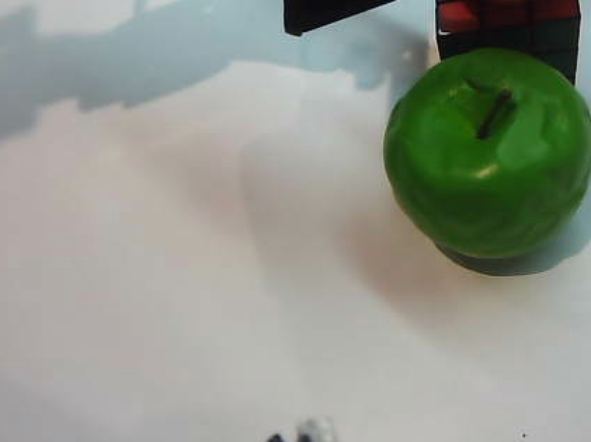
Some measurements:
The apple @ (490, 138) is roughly 7.6 cm across.
